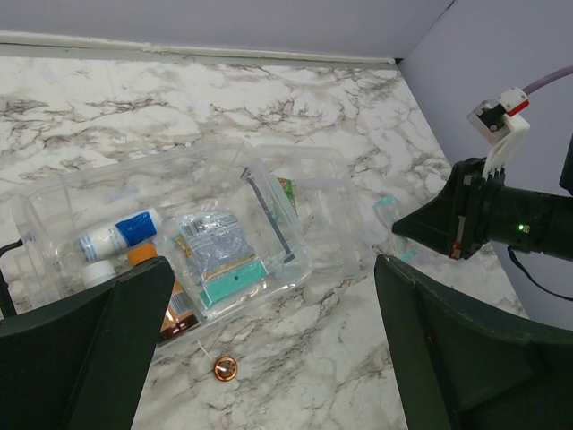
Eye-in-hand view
1. please estimate depth for the medicine kit @ x=107, y=179
A rough figure will do. Reply in plain English.
Depth: 41 cm.
2. Where along the depth axis is the thin black bar @ x=269, y=219, counting from the camera? A rough figure will do. Reply in plain English.
Maybe 40 cm.
3. Please determine how far apart the thin black bar @ x=269, y=219 and the blue label @ x=138, y=227 are. A rough figure will do. Reply in plain English.
That's roughly 14 cm.
4. How far from point x=516, y=55 is the medicine kit @ x=107, y=179? A rough figure will do. Reply in plain English.
Just about 70 cm.
5. Depth to the blue label @ x=138, y=227, please. A rough figure will do. Reply in plain English.
Looks like 37 cm.
6. Can you tell how far point x=18, y=227 is from the camera? A rough figure will do. Reply in plain English.
Its depth is about 26 cm.
7. How far apart are point x=18, y=227 and point x=260, y=22 in real space, point to point? A rough figure will do. Reply in plain English.
Looks like 47 cm.
